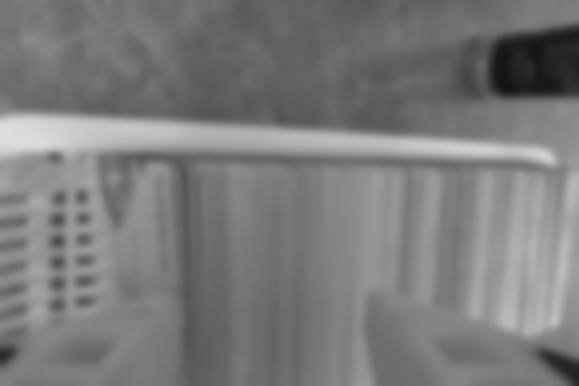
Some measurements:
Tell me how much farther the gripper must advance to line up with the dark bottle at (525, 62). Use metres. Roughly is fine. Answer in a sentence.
Projected onto the approach axis, the distance from the fingertips to the dark bottle at (525, 62) comes to 0.13 m.
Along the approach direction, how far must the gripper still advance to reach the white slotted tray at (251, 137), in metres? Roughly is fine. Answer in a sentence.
Projected onto the approach axis, the distance from the fingertips to the white slotted tray at (251, 137) comes to 0.04 m.
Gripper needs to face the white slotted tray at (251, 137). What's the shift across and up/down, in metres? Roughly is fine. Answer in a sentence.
Aligning the claw with the white slotted tray at (251, 137) in the gripper frame takes 0.01 m to the left and 0.03 m up.
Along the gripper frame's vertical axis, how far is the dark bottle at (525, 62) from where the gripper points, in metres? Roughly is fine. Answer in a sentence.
The gripper's vertical error to the dark bottle at (525, 62), expressed in its own frame, is 0.04 m up.
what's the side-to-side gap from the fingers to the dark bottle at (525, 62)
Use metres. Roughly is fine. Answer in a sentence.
With respect to the gripper tips, the lateral displacement of the dark bottle at (525, 62) is 0.13 m to the right.
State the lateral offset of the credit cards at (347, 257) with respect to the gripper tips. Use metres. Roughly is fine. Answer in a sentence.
The sideways correction needed to align the end effector with the credit cards at (347, 257) is 0.02 m to the right.
